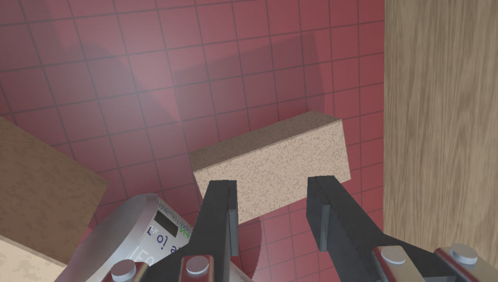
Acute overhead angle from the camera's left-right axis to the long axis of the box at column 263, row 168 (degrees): 15
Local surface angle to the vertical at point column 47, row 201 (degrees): 0
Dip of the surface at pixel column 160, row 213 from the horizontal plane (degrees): 77
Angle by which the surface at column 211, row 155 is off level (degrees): 90
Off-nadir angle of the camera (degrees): 22
